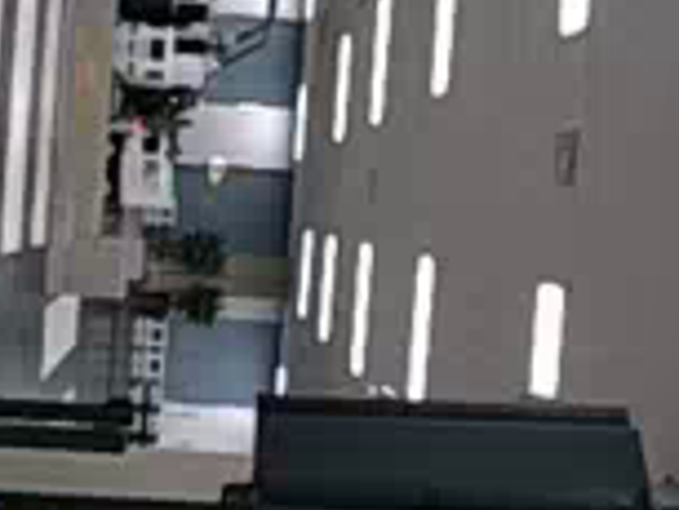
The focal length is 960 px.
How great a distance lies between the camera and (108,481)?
2.439 m

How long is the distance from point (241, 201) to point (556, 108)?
5982mm

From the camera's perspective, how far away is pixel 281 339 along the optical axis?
10.326m

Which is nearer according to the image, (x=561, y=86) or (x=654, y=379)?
(x=654, y=379)

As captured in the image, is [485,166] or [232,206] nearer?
[485,166]

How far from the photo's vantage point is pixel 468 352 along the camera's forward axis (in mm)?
5485

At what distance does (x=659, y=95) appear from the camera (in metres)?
3.532

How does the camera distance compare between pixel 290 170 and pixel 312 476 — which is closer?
pixel 312 476

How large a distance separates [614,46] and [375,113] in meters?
4.426

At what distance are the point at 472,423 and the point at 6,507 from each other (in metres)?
0.820

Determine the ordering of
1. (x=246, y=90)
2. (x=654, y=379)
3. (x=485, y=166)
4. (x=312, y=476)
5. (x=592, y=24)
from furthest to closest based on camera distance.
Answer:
(x=246, y=90) > (x=485, y=166) > (x=592, y=24) > (x=654, y=379) > (x=312, y=476)

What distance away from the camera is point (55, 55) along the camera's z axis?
5.675m

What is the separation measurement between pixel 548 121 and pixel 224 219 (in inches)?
233.40

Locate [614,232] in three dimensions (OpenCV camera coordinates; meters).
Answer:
(1.042, -0.088, 3.815)

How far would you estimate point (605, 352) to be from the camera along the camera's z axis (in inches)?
151.39

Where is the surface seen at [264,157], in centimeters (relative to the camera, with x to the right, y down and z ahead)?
(-82.7, -104.8, 1023.7)

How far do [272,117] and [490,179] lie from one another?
4991 millimetres

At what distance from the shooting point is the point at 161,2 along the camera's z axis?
793.8 cm

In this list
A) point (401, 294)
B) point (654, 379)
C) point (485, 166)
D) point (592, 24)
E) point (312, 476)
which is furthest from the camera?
point (401, 294)

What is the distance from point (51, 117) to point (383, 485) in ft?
14.654

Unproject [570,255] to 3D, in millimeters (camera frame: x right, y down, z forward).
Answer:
(965, -3, 4210)

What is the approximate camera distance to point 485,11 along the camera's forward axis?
5.559m

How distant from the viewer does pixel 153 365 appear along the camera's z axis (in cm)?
1015.3
